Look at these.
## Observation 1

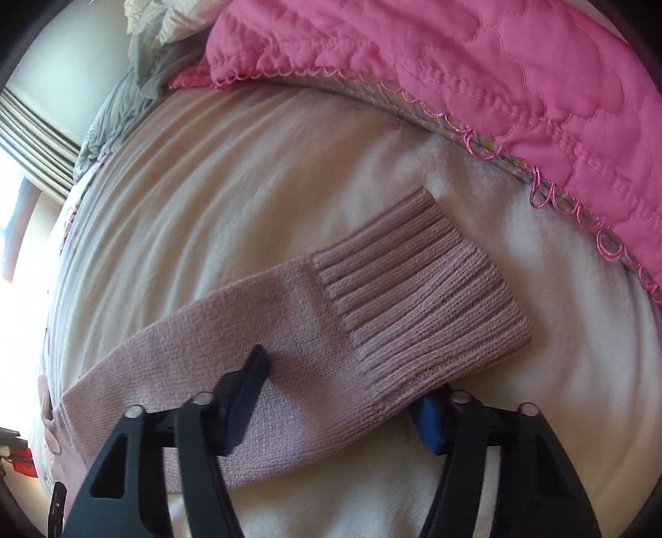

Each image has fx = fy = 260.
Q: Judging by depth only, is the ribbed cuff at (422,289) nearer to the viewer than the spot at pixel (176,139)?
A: yes
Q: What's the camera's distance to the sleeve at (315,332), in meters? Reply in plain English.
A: Measured from the camera, the sleeve at (315,332) is 0.108 meters away.
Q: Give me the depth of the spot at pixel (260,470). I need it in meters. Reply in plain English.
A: From the viewpoint of this photo, the spot at pixel (260,470) is 0.092 meters away.
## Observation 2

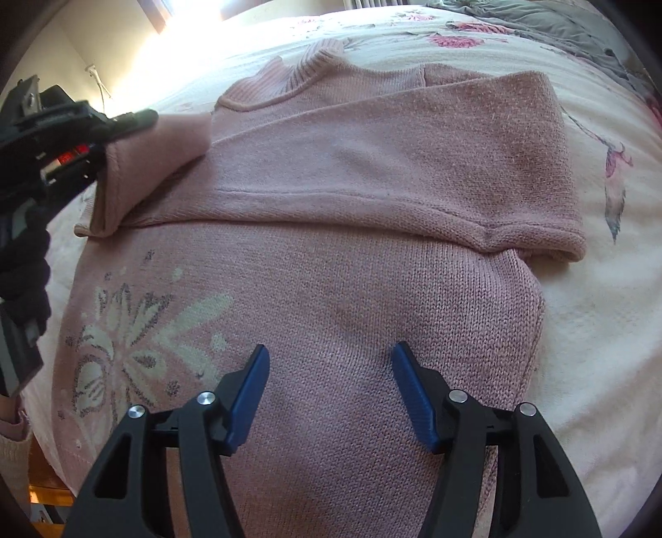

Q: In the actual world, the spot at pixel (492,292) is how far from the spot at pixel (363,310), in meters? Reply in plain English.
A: The straight-line distance between the spot at pixel (492,292) and the spot at pixel (363,310) is 0.062 meters.
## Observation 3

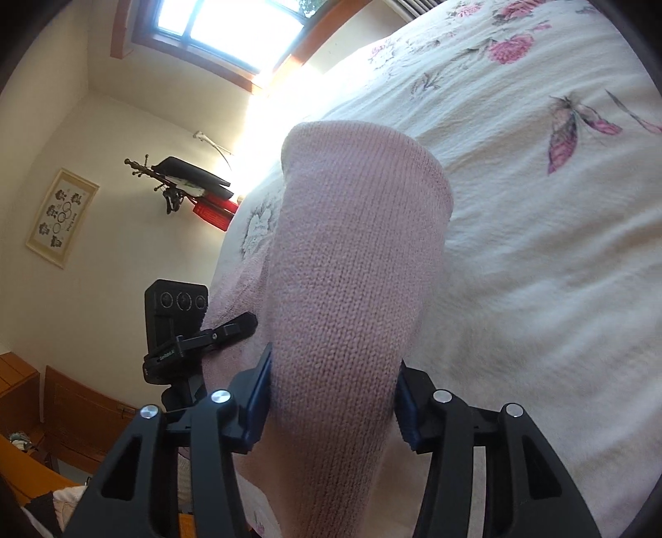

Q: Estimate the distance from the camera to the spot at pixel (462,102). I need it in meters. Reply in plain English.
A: From the viewpoint of this photo, the spot at pixel (462,102) is 0.214 meters away.
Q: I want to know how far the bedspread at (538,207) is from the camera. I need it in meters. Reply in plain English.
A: The bedspread at (538,207) sits 0.132 meters from the camera.
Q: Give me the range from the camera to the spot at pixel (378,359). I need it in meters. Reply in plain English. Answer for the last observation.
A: The camera is separated from the spot at pixel (378,359) by 0.092 meters.
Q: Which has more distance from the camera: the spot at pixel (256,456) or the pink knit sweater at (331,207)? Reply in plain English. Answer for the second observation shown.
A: Between the spot at pixel (256,456) and the pink knit sweater at (331,207), the one that lies farther from the camera is the pink knit sweater at (331,207).
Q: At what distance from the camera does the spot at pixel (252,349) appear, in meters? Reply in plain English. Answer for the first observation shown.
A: The spot at pixel (252,349) has a depth from the camera of 0.109 meters.
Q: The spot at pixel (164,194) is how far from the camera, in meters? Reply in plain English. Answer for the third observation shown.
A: The image puts the spot at pixel (164,194) at a depth of 1.794 meters.
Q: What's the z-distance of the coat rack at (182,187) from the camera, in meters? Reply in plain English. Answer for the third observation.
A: The coat rack at (182,187) appears at a camera distance of 1.784 meters.
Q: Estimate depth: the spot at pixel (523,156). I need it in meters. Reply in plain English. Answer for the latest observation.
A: The estimated depth of the spot at pixel (523,156) from the camera is 0.144 meters.
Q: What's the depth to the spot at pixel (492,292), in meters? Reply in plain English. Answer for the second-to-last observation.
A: The camera sees the spot at pixel (492,292) at a depth of 0.100 meters.
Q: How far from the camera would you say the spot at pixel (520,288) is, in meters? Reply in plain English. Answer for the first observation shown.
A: Looking through the camera, the spot at pixel (520,288) is about 0.097 meters away.
